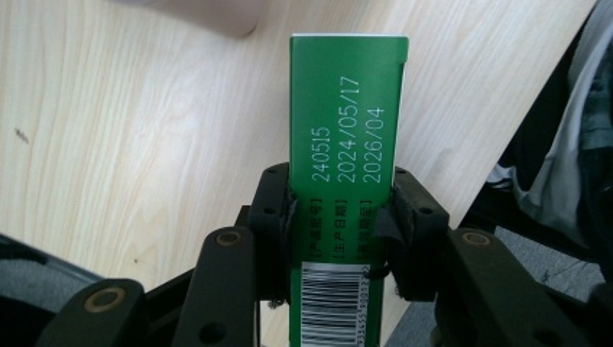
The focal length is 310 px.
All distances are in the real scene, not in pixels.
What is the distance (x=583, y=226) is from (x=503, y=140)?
5.04 inches

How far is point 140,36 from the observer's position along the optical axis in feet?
0.794

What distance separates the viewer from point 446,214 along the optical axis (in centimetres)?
7.5

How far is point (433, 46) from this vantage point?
0.220 metres

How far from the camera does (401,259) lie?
3.18 inches

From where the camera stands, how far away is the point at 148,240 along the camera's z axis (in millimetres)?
293

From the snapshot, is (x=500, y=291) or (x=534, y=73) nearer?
(x=500, y=291)

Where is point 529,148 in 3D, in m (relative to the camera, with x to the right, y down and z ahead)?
(0.201, -0.023, 0.280)

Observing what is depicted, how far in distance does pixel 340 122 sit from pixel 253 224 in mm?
35

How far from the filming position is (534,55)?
8.42 inches

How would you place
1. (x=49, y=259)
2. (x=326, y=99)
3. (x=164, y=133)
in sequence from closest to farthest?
(x=326, y=99), (x=164, y=133), (x=49, y=259)

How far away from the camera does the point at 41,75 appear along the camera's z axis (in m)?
0.261

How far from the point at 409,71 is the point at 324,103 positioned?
0.552ft

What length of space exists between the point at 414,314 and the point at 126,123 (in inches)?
40.08

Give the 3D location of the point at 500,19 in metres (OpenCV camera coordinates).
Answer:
(0.132, -0.105, 0.211)

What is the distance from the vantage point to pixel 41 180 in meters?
0.290

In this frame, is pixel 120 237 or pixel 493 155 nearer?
pixel 493 155
